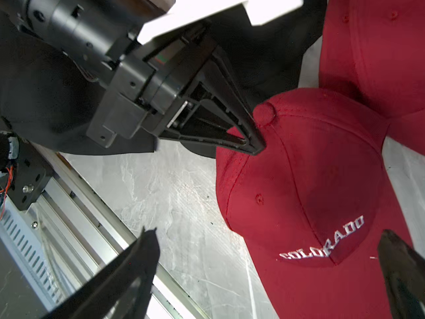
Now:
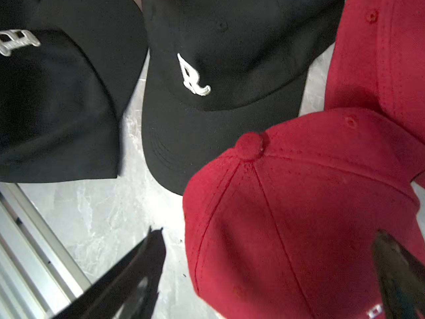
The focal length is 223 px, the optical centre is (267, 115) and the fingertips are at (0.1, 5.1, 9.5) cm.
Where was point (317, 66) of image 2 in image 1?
[309, 54]
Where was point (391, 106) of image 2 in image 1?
[366, 81]
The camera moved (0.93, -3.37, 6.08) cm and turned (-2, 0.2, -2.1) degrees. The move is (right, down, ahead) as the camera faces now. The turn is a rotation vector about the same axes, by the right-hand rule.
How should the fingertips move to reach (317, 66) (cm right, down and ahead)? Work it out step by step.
In image 1: (309, 54)
Lens distortion: small, but non-square pixels can throw off triangulation
Estimated depth ≈ 22.4 cm
Right of the camera ≈ 5.0 cm
Down from the camera ≈ -4.6 cm
From the fingertips = (right, down, depth) − fingertips = (5.0, -4.6, 22.4) − (0.1, 5.1, 9.5) = (4.9, -9.7, 12.9) cm
Between the fingers? no
